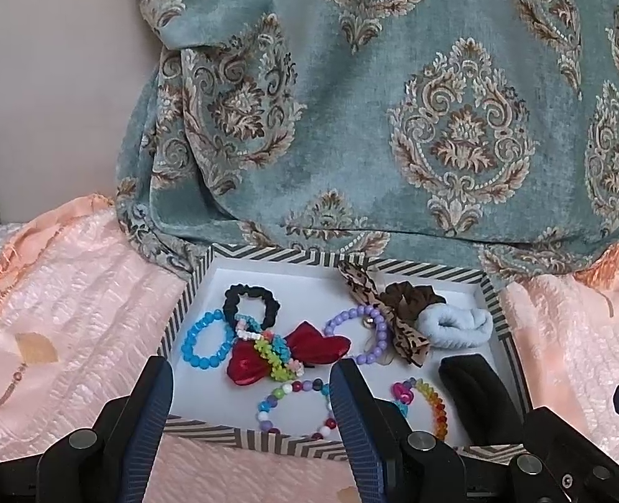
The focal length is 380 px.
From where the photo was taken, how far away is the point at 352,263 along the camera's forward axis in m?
0.400

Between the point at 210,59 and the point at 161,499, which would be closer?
the point at 161,499

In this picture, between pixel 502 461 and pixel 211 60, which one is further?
pixel 211 60

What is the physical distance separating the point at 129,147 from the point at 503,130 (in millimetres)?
502

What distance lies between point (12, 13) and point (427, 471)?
77.3 cm

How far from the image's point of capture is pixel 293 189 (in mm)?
503

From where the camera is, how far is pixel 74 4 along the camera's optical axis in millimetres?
418

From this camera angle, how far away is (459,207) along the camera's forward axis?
0.487m

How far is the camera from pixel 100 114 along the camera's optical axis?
19.94 inches

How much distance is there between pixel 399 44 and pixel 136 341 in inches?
18.69

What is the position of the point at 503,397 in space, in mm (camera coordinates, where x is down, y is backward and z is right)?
(119, -281, 170)

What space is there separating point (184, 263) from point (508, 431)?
15.68 inches

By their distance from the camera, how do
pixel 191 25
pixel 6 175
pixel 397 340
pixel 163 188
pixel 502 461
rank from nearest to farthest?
1. pixel 502 461
2. pixel 397 340
3. pixel 191 25
4. pixel 163 188
5. pixel 6 175

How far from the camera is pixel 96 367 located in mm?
291

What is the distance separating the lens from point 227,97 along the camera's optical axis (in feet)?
1.535

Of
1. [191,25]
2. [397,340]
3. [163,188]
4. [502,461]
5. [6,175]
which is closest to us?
[502,461]

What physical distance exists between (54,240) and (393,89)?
1.668ft

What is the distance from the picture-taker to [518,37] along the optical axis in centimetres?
40.0

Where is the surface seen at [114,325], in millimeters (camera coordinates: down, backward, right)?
(74, -347, -196)

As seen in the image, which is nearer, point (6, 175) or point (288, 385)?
point (288, 385)

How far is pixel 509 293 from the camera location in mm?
428

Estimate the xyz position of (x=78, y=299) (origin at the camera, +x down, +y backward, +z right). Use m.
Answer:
(0.053, -0.386, -0.267)

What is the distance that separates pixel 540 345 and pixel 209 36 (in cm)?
51.0
